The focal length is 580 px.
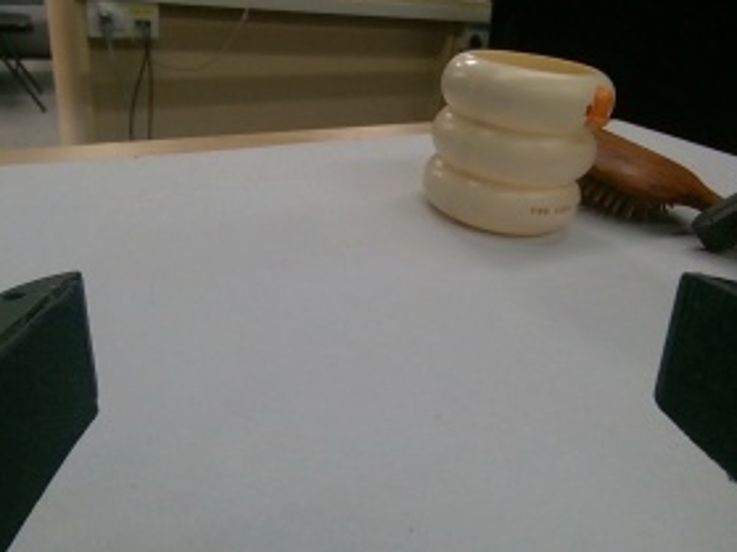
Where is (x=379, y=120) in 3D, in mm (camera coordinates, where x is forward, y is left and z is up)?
(1899, -30, 511)

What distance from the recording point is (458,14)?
173.6cm

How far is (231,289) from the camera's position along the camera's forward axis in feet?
0.897

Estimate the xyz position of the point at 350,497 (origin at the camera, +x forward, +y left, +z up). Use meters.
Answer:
(0.177, 0.006, -0.069)

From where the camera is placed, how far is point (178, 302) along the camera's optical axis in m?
0.257

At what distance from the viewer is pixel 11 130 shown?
8.327 feet

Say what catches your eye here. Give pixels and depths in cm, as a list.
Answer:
- brush (656, 180): 41.3 cm
- cup (519, 143): 34.5 cm

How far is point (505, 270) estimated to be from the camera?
13.19 inches

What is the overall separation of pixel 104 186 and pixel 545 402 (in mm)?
297

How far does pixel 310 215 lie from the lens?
0.366 meters

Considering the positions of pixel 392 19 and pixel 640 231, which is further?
pixel 392 19

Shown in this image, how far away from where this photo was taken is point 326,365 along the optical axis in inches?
9.17

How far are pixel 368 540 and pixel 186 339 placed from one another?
0.373ft

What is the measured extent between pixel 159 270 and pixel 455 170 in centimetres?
19.4

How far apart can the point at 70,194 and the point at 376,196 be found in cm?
20.3

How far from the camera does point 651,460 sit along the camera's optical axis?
0.702 ft

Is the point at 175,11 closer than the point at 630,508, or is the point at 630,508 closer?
the point at 630,508

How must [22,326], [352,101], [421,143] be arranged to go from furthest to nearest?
[352,101]
[421,143]
[22,326]
